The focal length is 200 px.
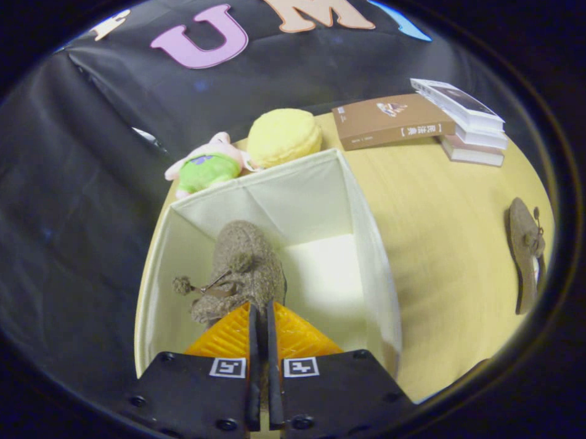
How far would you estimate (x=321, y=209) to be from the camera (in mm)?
229

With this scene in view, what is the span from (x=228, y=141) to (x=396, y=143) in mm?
430

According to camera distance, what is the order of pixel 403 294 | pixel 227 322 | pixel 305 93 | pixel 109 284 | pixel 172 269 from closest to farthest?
pixel 227 322
pixel 172 269
pixel 403 294
pixel 109 284
pixel 305 93

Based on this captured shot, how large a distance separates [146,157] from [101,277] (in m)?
0.528

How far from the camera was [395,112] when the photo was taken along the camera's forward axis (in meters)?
0.346

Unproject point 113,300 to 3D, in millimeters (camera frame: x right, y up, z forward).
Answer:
(-471, -251, 336)

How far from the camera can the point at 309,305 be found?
245mm

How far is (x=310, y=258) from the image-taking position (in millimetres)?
279

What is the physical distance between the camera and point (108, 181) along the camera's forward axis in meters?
0.418

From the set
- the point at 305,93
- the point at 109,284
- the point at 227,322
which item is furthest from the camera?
the point at 305,93

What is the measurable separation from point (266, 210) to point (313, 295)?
5.55 inches

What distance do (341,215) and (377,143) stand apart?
0.244 m

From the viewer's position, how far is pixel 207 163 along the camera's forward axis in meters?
0.382

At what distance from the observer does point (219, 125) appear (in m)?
0.672

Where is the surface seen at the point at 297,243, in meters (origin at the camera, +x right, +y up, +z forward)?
(0.008, -0.040, 0.291)

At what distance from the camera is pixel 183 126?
0.638 meters

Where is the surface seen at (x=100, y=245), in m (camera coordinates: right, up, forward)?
(-0.516, -0.078, 0.358)

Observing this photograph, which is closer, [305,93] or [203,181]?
[203,181]

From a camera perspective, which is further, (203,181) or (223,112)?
(223,112)

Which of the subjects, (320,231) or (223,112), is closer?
(320,231)

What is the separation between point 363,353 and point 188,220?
236 mm

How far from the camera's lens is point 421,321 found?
0.649 feet

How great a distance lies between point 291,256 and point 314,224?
7.2 centimetres
